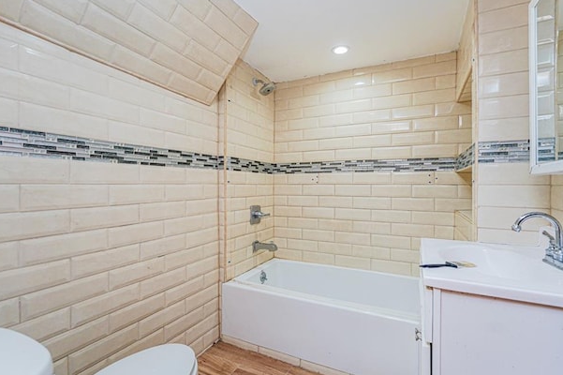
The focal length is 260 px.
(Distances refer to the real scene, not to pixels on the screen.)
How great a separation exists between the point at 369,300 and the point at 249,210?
132 centimetres

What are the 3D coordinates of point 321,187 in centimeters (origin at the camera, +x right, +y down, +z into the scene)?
(40, -1, 255)

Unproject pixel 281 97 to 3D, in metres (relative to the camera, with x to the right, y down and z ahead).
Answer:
(0.00, -0.95, 2.73)

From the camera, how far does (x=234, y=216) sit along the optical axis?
2.18m

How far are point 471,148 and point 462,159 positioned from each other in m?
0.37

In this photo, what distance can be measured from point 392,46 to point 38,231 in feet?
8.00

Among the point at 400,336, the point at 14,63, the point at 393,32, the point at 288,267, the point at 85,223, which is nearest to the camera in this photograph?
the point at 14,63

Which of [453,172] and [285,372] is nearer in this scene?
[285,372]

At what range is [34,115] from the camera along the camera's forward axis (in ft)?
3.62

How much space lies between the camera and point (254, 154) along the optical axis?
8.07 feet

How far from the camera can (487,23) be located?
1.38 meters

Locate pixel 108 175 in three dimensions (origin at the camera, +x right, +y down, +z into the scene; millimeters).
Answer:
(-883, -61, 1357)

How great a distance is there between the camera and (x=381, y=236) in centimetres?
231

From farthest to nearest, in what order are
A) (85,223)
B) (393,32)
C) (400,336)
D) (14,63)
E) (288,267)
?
(288,267)
(393,32)
(400,336)
(85,223)
(14,63)

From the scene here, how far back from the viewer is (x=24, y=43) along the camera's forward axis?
1077 mm

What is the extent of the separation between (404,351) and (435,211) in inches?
44.3

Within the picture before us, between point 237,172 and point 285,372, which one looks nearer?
point 285,372

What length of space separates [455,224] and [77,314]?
2.49 meters

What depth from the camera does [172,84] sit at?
5.44ft

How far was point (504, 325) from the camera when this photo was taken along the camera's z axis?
81 cm

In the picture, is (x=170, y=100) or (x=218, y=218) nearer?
(x=170, y=100)

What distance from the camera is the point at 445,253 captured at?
1216 millimetres

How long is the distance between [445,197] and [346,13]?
1572 millimetres
